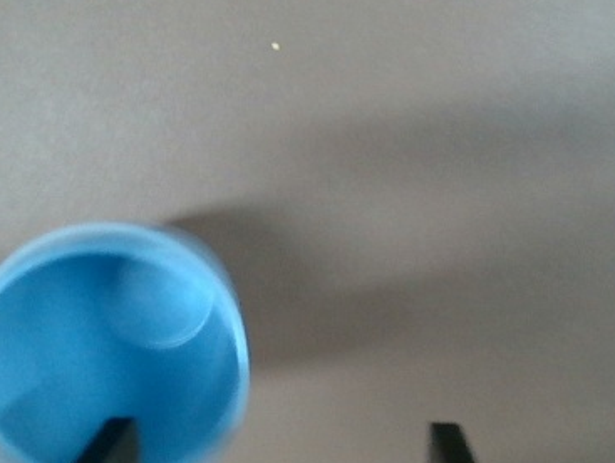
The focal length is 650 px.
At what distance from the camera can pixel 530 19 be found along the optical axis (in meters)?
0.282

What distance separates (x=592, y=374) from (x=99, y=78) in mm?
263

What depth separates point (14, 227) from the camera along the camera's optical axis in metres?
0.281

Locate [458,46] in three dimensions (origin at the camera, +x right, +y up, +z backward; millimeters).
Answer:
(66, 81, -282)

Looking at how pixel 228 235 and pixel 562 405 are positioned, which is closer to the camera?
pixel 228 235

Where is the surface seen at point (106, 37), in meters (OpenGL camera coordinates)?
(-0.084, 0.081, -0.273)

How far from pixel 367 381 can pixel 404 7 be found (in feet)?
0.551

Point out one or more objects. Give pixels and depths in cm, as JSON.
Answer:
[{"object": "cup", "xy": [99, 343], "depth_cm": 26.5}]

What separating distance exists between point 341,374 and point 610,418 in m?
0.135

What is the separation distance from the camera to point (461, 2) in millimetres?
279

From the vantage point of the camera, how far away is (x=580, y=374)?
0.307 meters

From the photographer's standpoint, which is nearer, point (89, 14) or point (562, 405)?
point (89, 14)

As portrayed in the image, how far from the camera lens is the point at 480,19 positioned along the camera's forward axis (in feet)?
0.921

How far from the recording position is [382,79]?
282mm

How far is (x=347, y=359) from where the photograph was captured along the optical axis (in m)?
0.299

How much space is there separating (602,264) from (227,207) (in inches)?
6.92

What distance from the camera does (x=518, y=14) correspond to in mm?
281
